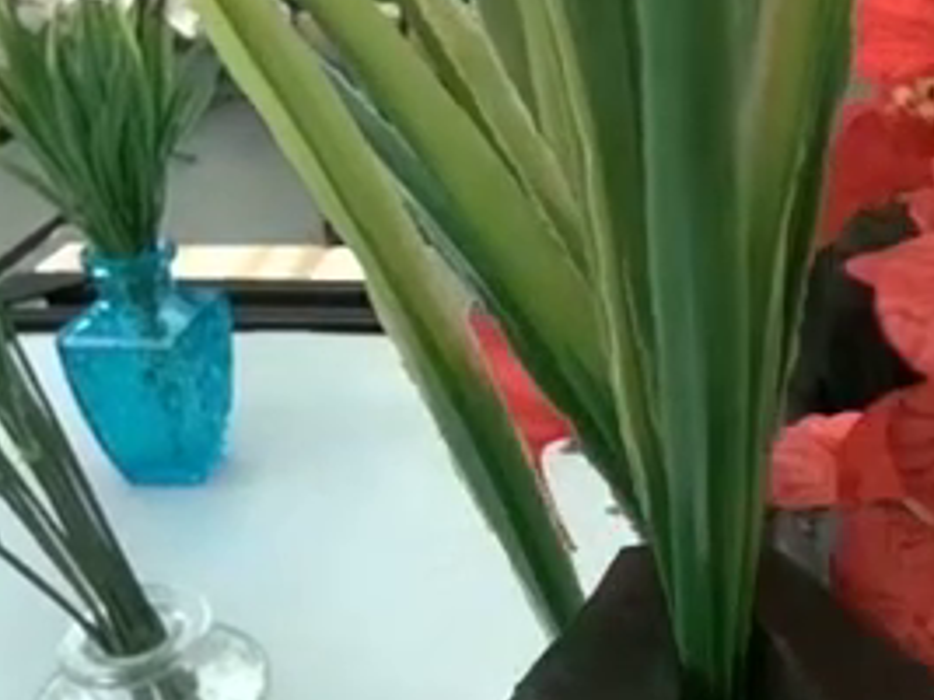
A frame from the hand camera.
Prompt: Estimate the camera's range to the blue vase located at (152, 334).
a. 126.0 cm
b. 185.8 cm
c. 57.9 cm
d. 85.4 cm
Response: c

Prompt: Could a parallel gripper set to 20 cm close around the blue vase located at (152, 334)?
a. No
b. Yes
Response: b

